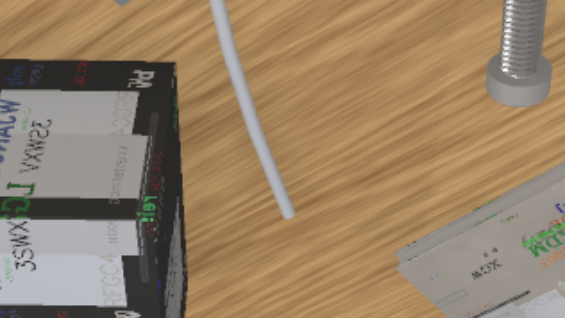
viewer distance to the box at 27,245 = 36.3 centimeters
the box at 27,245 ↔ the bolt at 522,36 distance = 19.5 centimeters
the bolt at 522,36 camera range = 39.4 centimeters
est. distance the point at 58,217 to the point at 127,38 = 9.3 centimeters
